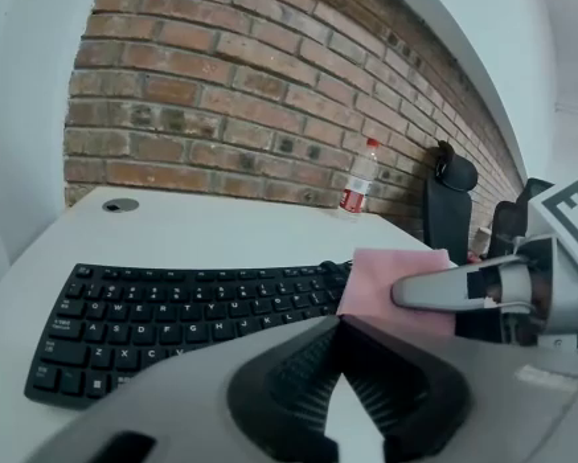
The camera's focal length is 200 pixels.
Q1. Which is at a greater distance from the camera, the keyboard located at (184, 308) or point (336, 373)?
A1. the keyboard located at (184, 308)

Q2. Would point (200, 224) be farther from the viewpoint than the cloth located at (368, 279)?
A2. yes

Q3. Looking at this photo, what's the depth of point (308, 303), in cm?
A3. approx. 18.7 cm

